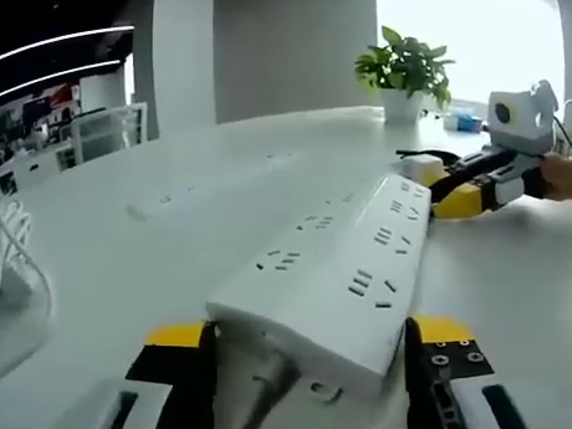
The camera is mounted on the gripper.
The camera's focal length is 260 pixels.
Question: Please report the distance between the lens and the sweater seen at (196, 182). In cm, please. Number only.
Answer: not visible

Question: Which one is less deep in the scene, the point at (267, 359) or the point at (291, 96)?
Answer: point at (267, 359)

Question: Give a pixel on a long white power strip, and its distance along the optical axis in cm.
Answer: (336, 275), 11.3 centimetres

Question: Find the potted plant. Give the pixel, then the depth in cm.
Answer: (405, 76), 72.0 centimetres

